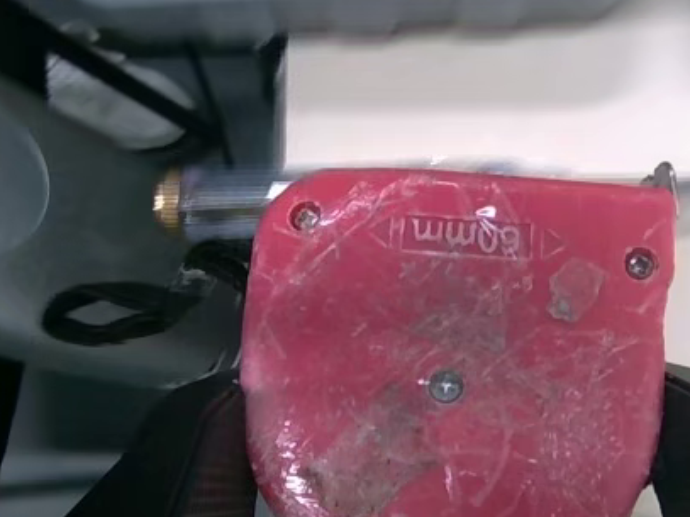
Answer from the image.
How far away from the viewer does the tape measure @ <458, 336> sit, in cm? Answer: I'd estimate 8.7 cm.
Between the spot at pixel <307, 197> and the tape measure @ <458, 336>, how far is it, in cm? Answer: Somewhere around 2.8 cm.
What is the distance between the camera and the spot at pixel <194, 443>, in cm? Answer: Somewhere near 7.4 cm.
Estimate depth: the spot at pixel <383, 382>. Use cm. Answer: That's 8.7 cm.
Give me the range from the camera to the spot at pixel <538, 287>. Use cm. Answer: I'd estimate 8.7 cm.
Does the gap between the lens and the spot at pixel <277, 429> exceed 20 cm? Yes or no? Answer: no
